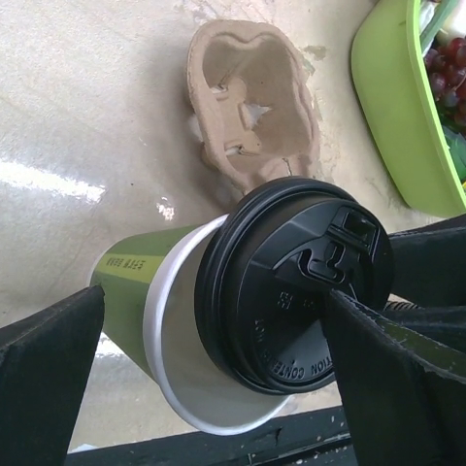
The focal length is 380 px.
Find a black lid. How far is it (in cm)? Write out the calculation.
Position in the image: (297, 240)
Endpoints: (229, 372), (349, 196)
Apparent size = sqrt((349 - 229)^2 + (372 - 196)^2) = 213 px
True size ≈ 7.8 cm
Depth = focal length * true size / apparent size = 380 * 7.8 / 213 = 13.9 cm
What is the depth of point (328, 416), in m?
0.375
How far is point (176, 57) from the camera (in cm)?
25.2
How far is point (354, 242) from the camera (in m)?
0.144
